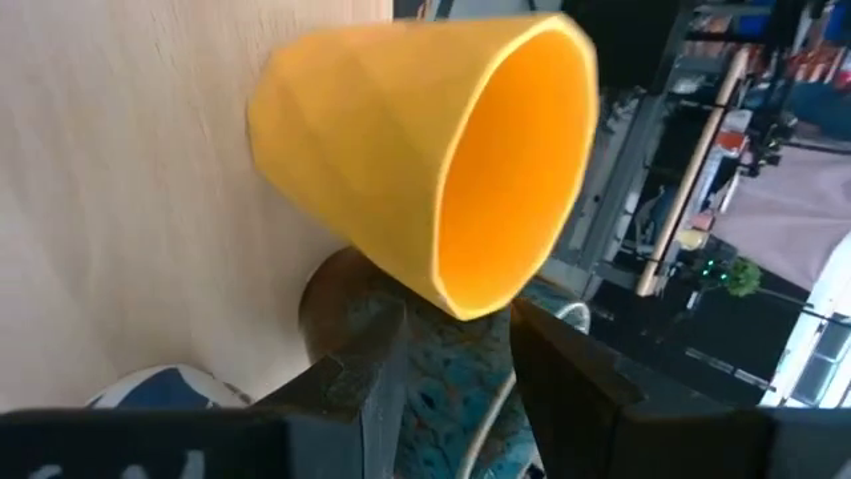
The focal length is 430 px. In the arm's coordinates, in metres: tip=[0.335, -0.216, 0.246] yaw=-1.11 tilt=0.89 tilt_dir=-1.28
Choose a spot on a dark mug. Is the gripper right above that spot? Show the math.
Dark mug: pixel (446, 338)
Where the gripper would land: (239, 207)
Error right in the image: about 0.025 m
Error up in the image: about -0.036 m
Image right, in the arm's axes = (cos(yaw), sin(yaw)) = (cos(-1.11), sin(-1.11)) = (0.445, -0.896)
Image up, in the arm's axes = (-sin(yaw), cos(yaw)) = (0.896, 0.445)
Move = error right * image right + error up * image up = 0.025 * (0.445, -0.896) + (-0.036) * (0.896, 0.445) = (-0.021, -0.038) m
Goal = tip + move = (0.335, -0.216) + (-0.021, -0.038) = (0.314, -0.254) m
Length of the move = sqrt((-0.021)^2 + (-0.038)^2) = 0.043 m
Lined up (within 0.02 m)? 0.043 >= 0.02, so no
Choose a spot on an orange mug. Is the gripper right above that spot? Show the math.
Orange mug: pixel (399, 148)
Where the gripper would land: (239, 207)
Error right in the image: about 0.007 m
Error up in the image: about 0.037 m
Image right, in the arm's axes = (cos(yaw), sin(yaw)) = (cos(-1.11), sin(-1.11)) = (0.445, -0.896)
Image up, in the arm's axes = (-sin(yaw), cos(yaw)) = (0.896, 0.445)
Move = error right * image right + error up * image up = 0.007 * (0.445, -0.896) + 0.037 * (0.896, 0.445) = (0.036, 0.010) m
Goal = tip + move = (0.335, -0.216) + (0.036, 0.010) = (0.371, -0.206) m
Length of the move = sqrt(0.036^2 + 0.010^2) = 0.037 m
Lined up (within 0.02 m)? 0.037 >= 0.02, so no
